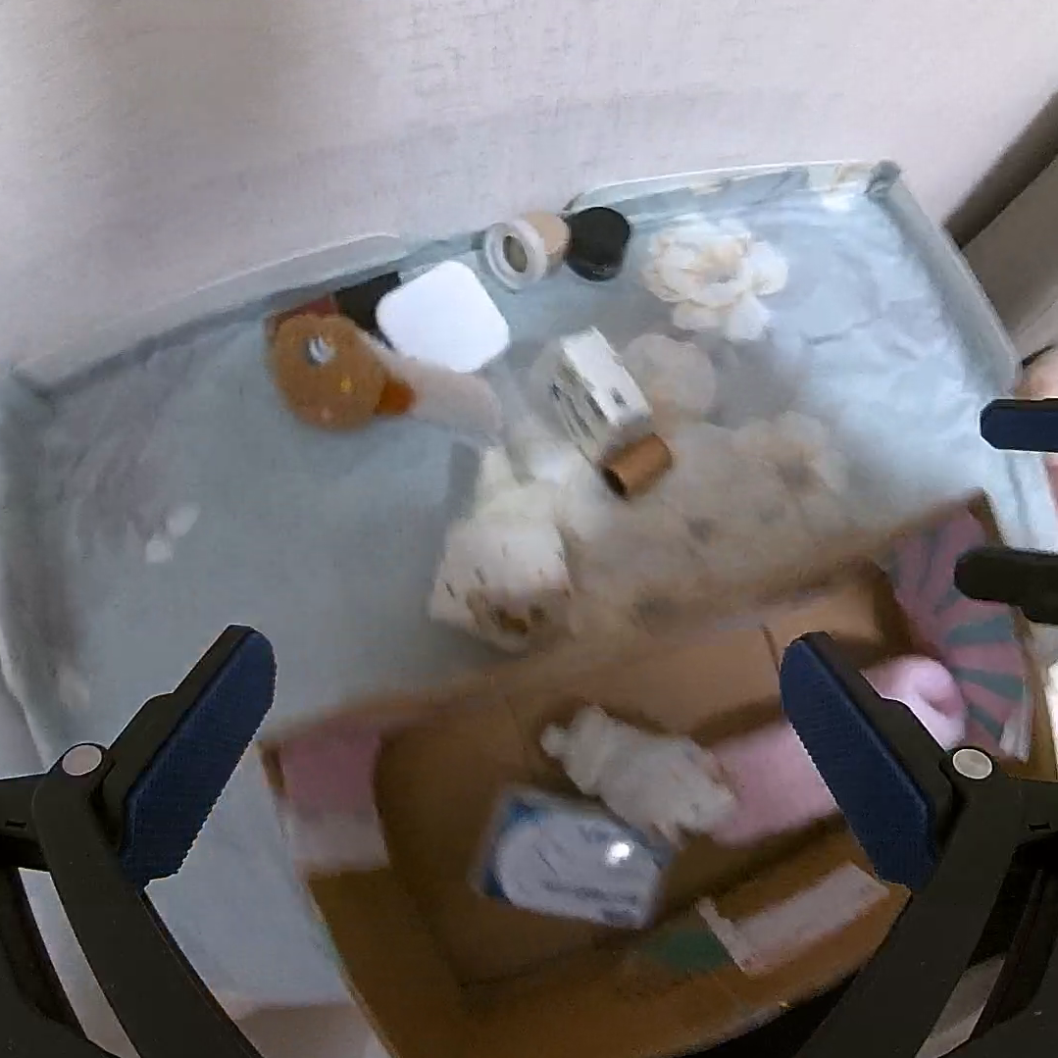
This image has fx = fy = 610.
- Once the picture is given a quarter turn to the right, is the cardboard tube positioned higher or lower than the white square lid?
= lower
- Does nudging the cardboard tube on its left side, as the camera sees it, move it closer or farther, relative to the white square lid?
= farther
